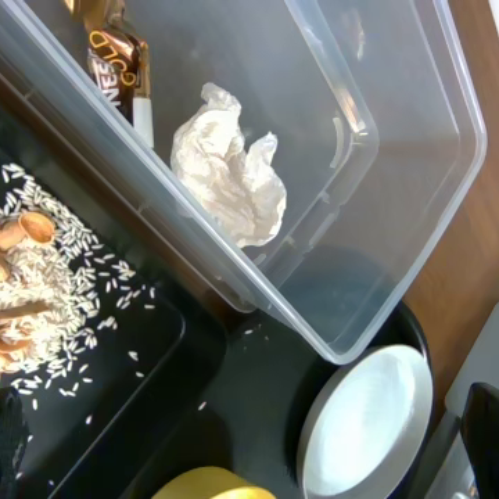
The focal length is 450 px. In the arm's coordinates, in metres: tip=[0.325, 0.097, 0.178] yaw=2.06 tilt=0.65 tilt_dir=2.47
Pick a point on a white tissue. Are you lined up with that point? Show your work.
White tissue: at (229, 178)
Where the gripper would land, going straight down: (50, 252)
Offset right in the picture ≈ 0.089 m
Offset up in the picture ≈ 0.039 m
Picture right, in the arm's axes = (cos(yaw), sin(yaw)) = (cos(2.06), sin(2.06)) = (-0.470, 0.883)
Picture up, in the arm's axes = (-sin(yaw), cos(yaw)) = (-0.883, -0.470)
Move = offset right × picture right + offset up × picture up = 0.089 × (-0.470, 0.883) + 0.039 × (-0.883, -0.470) = (-0.076, 0.060) m
Goal = tip + move = (0.325, 0.097) + (-0.076, 0.060) = (0.249, 0.157) m
Distance to move = √((-0.076)² + 0.060²) = 0.097 m
Lined up (within 0.02 m)? 0.097 ≥ 0.02, so no
